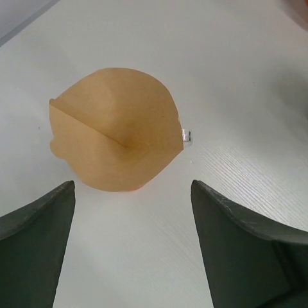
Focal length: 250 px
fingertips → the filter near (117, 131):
13 centimeters
